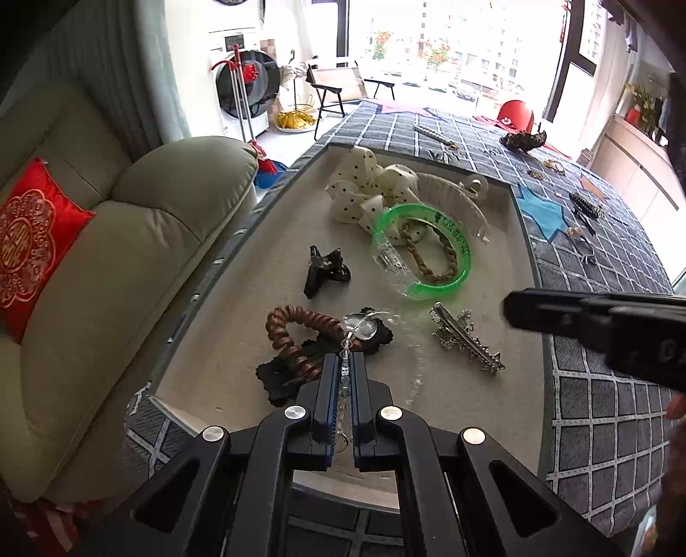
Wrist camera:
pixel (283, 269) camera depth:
7.7 inches
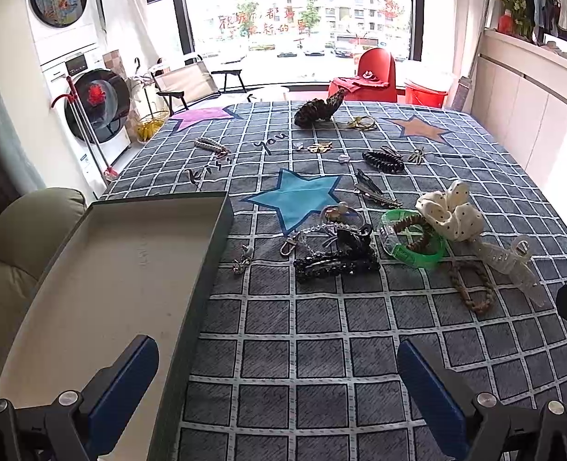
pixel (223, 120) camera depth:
23.2 inches
